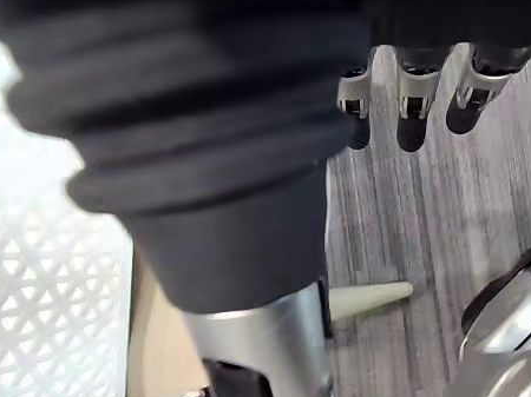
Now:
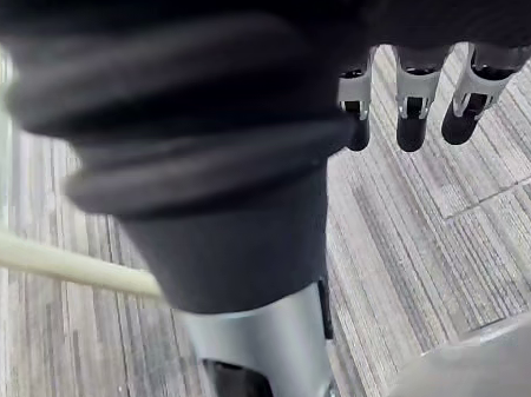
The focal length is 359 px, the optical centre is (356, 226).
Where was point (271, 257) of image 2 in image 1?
on the gripper
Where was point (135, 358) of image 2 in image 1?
hidden
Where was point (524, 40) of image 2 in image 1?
on the gripper
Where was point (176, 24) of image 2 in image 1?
on the gripper
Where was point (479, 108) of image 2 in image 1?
on the gripper
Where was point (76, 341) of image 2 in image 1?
hidden
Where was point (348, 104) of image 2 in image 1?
on the gripper
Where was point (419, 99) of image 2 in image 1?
on the gripper
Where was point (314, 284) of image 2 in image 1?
on the gripper
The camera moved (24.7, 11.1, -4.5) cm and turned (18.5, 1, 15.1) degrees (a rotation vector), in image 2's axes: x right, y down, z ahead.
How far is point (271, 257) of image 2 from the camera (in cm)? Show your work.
Same point in image 1: it moves with the camera, so can't triangulate
Depth ~ 6.4 cm
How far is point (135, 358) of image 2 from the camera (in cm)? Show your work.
Same point in image 1: hidden, so can't triangulate
Depth ~ 65.2 cm
